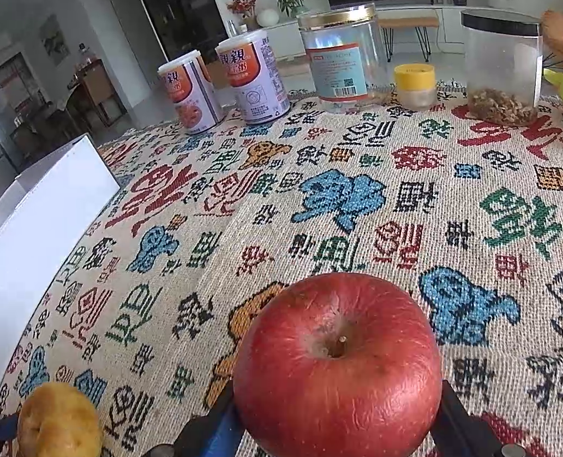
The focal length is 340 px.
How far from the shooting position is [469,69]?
28.1 cm

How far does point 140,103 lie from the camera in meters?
3.790

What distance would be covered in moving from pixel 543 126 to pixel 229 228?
0.320 metres

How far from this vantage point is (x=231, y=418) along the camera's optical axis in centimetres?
8.8

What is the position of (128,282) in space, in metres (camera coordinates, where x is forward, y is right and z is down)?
(0.271, -0.135, 0.040)

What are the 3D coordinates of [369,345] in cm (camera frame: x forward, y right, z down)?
(8.1, 2.3, 3.0)

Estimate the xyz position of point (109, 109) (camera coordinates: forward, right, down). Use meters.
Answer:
(3.737, -2.212, -1.606)

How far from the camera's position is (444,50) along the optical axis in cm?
199.2

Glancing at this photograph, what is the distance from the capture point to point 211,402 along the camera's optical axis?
16.3 centimetres

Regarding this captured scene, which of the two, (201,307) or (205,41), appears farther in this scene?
(205,41)

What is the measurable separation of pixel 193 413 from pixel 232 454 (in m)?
0.094

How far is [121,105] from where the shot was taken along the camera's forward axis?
3.842 meters

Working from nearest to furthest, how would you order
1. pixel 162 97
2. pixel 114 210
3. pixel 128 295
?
1. pixel 128 295
2. pixel 114 210
3. pixel 162 97

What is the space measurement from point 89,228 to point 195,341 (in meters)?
0.287

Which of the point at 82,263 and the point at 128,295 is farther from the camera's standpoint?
the point at 82,263

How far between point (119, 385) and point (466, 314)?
0.223 metres

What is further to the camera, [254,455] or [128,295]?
[128,295]

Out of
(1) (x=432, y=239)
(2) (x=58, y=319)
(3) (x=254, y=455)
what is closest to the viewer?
(3) (x=254, y=455)

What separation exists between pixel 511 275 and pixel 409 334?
120mm

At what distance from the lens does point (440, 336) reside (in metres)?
0.147

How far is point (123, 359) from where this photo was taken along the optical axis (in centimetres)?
21.0

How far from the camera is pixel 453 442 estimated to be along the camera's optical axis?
0.215 ft

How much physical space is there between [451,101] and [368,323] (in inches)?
13.66
